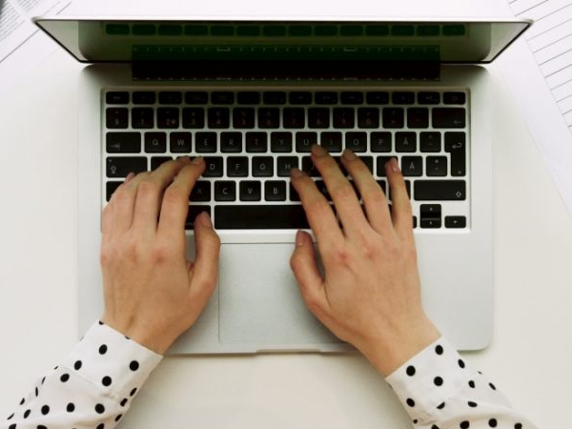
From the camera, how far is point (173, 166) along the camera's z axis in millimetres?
634

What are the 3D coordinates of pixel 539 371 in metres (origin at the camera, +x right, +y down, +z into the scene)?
(0.26, 0.16, 0.63)

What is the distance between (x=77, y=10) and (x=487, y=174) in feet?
1.45

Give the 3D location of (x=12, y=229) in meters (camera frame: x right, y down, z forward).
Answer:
(-0.27, 0.01, 0.70)

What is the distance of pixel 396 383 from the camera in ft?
1.97

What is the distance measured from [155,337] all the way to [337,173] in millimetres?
227

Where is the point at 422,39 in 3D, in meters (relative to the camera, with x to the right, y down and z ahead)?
(0.12, -0.16, 0.57)

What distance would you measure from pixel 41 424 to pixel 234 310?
0.19 m

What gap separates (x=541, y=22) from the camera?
0.63 meters

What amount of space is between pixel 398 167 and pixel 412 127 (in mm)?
44

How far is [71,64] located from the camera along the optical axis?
0.70 meters

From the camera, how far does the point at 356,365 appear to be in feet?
2.11

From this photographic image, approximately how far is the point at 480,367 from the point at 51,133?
0.49 meters

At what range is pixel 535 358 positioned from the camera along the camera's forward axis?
63cm

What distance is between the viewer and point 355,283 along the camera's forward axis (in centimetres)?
61

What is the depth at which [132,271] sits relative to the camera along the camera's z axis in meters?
0.63

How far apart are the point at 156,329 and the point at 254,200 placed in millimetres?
149

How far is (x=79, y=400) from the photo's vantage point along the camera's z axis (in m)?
0.62
